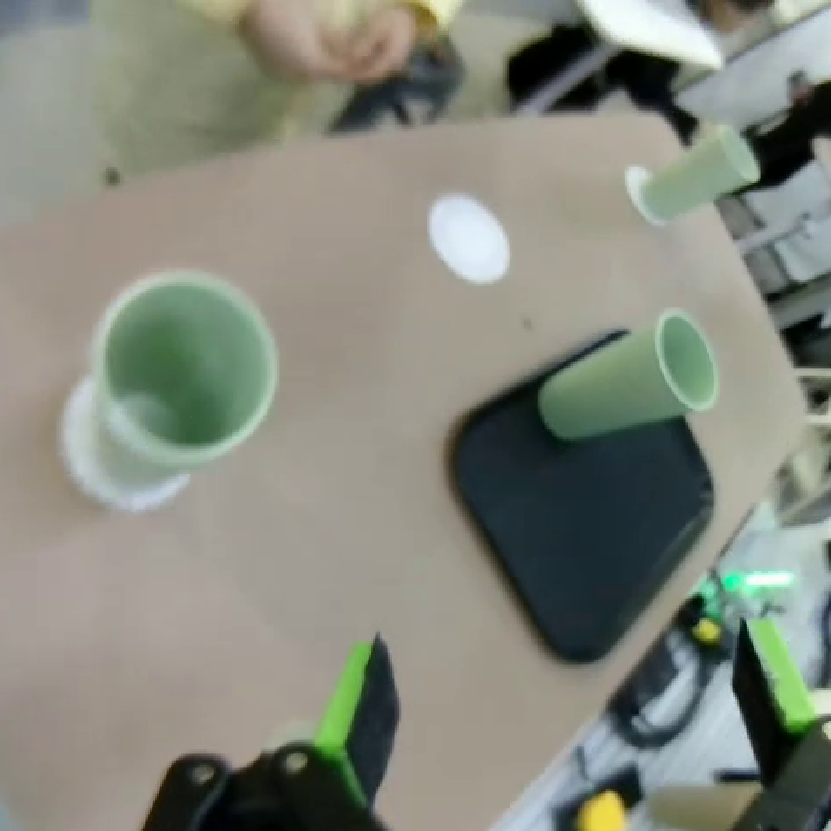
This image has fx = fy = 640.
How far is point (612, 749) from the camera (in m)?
0.764
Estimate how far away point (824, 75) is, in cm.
225.5
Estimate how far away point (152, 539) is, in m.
0.370
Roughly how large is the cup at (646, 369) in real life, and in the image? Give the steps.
Physical size ≈ 17.0 cm
Endpoints: (539, 395), (714, 353)
Size in the image = √((714 − 539)² + (395 − 353)²) = 180 px
